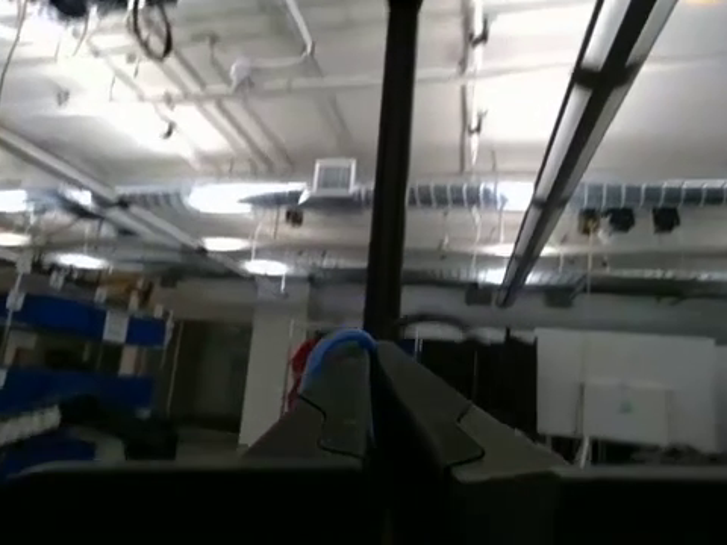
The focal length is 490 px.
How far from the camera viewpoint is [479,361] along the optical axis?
4410 millimetres

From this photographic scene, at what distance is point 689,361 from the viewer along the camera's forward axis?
170.11 inches

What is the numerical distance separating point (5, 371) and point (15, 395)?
0.17m

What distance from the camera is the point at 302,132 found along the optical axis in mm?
3407

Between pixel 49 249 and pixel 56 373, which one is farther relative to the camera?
pixel 49 249

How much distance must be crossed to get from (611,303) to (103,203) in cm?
483.4

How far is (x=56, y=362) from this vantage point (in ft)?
11.20

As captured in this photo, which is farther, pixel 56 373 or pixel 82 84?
pixel 56 373

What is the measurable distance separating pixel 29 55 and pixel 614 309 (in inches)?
206.66

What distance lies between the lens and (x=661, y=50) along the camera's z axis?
102.04 inches

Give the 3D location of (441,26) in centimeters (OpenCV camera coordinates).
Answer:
(38.5, -123.4, 249.2)

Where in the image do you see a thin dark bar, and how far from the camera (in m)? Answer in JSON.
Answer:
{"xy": [396, 167], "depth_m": 0.528}

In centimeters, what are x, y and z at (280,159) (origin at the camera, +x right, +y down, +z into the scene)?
(-64.1, -86.6, 373.3)

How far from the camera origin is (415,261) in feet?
16.56

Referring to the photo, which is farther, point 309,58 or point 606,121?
point 309,58

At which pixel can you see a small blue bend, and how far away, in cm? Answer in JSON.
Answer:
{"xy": [341, 338], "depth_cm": 10.4}

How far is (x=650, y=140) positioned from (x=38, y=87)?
392.1 centimetres

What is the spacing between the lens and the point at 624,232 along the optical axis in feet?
14.44

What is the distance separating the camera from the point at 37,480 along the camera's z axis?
1.27 inches
